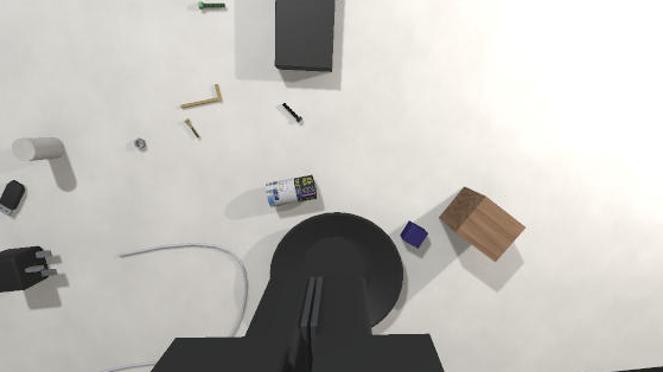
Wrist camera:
### Is the battery left or right of the gripper, and by how much, in inches? Answer in a sentence.
With respect to the gripper tips, the lateral displacement of the battery is 1.8 inches left.

### Is the gripper more to the left than the bolt @ (298, 117) is? True or false?
False.

### How far is it from the fingertips to the hex key, in inches? Answer in a sentence.
Measured at the fingertips, my distance to the hex key is 13.1 inches.

